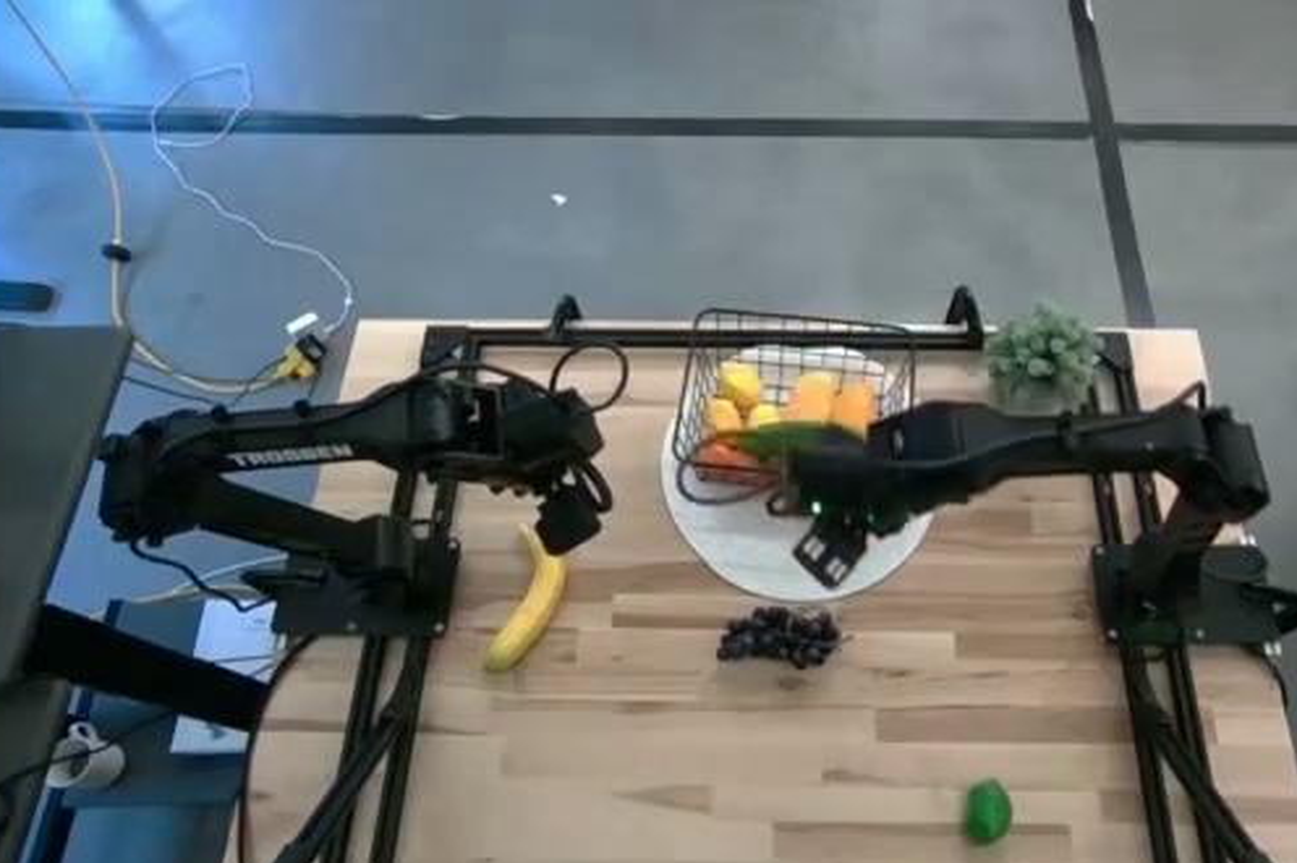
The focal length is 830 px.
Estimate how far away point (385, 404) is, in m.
0.691
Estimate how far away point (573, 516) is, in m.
0.836
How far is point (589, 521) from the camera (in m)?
0.837
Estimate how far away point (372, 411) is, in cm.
68.8
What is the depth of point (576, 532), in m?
0.833
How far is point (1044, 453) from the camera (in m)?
0.638
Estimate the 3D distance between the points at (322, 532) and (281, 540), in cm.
4.7
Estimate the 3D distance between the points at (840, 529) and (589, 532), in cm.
25.1
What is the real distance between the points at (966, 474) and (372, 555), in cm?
63.1
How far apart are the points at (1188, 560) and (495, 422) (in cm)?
69.8
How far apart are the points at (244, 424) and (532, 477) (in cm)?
24.5
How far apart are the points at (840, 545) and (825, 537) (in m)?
0.017
